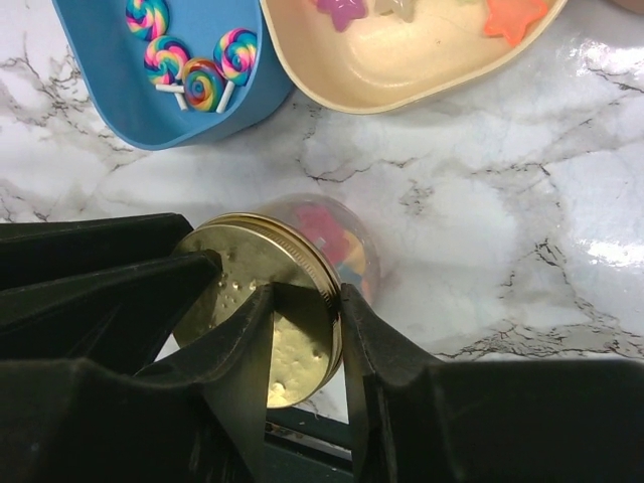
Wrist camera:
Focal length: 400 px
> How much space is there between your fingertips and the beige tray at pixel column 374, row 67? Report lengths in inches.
4.0 inches
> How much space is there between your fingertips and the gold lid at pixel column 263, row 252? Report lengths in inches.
0.9 inches
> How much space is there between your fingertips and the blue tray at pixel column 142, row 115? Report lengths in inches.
5.4 inches
